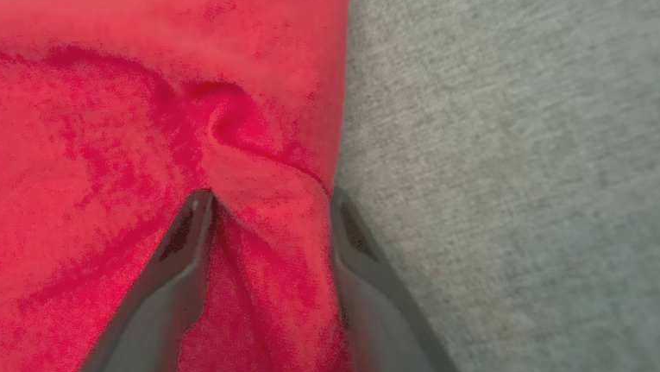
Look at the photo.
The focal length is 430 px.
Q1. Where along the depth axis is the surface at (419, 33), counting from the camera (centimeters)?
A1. Approx. 9.8 cm

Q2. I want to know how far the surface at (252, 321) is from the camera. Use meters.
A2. Approx. 0.102 m

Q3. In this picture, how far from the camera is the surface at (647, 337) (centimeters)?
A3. Approx. 8.3 cm

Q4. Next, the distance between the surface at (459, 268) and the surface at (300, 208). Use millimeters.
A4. Approx. 34 mm

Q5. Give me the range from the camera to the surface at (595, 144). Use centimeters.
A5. Approx. 8.9 cm

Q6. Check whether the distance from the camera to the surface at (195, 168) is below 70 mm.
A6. No

